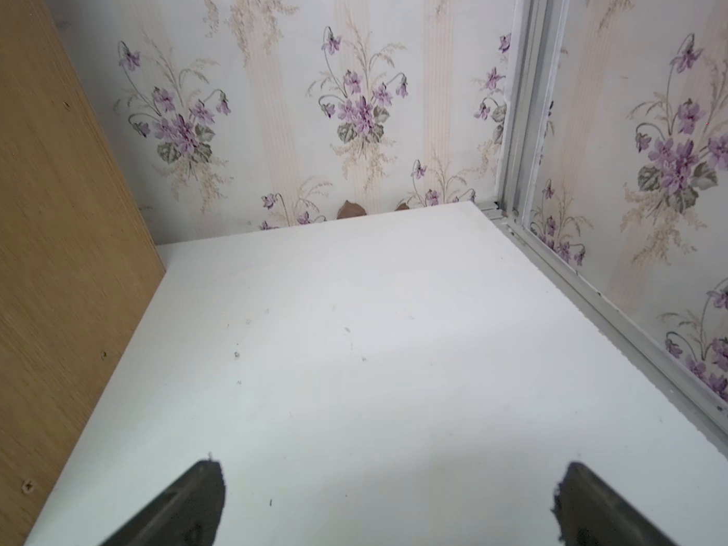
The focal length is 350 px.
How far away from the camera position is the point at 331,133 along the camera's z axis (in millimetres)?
459

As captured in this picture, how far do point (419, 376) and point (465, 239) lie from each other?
201mm

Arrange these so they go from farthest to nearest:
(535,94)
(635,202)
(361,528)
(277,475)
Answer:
(535,94) > (635,202) > (277,475) > (361,528)

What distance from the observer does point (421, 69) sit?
43.9cm

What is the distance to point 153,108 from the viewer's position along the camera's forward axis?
418mm

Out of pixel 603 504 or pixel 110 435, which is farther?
pixel 110 435

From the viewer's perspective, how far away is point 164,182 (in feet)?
1.495

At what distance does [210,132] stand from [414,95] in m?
0.258

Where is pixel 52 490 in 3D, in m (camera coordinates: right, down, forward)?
(-0.181, 0.119, 0.211)

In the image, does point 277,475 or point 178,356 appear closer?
point 277,475

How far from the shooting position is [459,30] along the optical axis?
0.425 m

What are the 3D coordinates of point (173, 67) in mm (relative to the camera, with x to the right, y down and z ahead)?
(-210, -211, 402)

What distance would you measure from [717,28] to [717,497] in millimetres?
309

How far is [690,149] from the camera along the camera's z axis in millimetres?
285

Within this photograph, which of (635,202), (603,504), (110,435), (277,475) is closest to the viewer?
(603,504)

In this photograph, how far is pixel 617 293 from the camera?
0.375m

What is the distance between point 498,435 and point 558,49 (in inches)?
16.89

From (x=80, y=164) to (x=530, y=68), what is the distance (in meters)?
0.488

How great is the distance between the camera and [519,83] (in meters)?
0.458

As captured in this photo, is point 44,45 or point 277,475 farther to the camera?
point 44,45

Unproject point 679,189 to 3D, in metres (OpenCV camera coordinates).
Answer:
(0.282, -0.069, 0.298)

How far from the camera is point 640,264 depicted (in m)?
0.343

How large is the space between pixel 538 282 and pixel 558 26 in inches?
11.66
